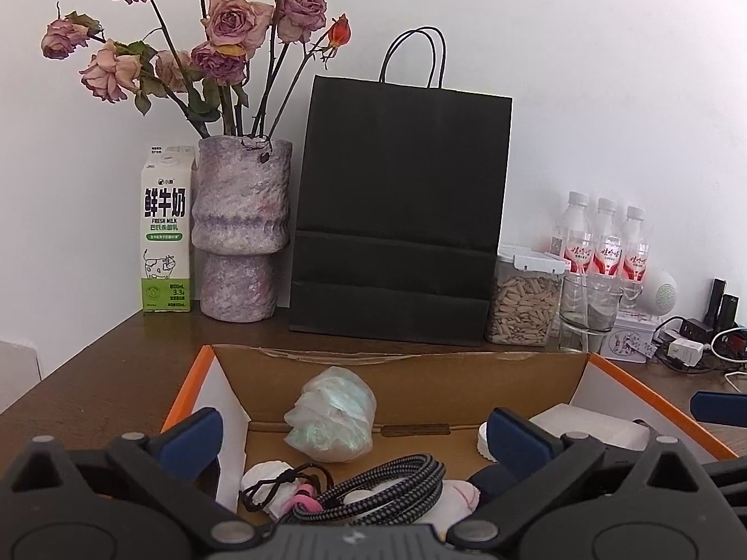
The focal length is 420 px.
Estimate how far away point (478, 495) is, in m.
0.195
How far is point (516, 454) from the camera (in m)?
0.114
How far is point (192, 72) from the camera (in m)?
0.435
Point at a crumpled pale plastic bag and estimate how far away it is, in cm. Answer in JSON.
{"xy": [331, 420], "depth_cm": 25.1}
